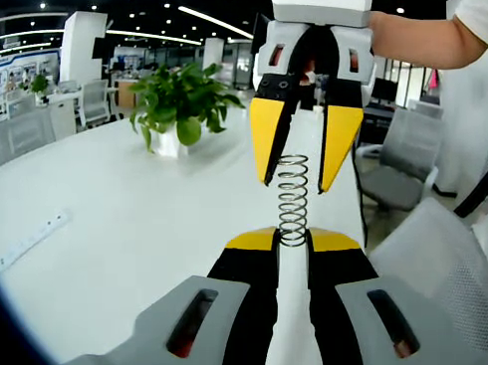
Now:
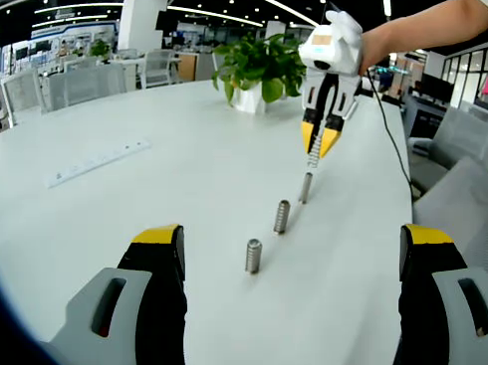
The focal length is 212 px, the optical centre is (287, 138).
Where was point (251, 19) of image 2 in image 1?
[189, 38]
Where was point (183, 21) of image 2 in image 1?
[124, 45]
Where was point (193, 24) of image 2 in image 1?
[133, 47]
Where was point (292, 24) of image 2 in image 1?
[230, 39]
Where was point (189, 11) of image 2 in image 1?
[128, 34]
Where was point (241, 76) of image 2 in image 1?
[154, 118]
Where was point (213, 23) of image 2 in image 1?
[153, 45]
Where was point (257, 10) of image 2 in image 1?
[194, 28]
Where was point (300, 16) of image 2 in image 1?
[237, 31]
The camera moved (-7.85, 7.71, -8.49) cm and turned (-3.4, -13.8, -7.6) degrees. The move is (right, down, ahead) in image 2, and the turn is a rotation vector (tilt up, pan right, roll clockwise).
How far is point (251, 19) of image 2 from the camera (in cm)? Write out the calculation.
Match in image 1: (189, 38)
Lens distortion: too large to triangulate
Depth by eye ≈ 545.2 cm
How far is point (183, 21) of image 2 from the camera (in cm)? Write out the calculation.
Match in image 1: (124, 45)
Lens distortion: too large to triangulate
Depth by eye ≈ 533.2 cm
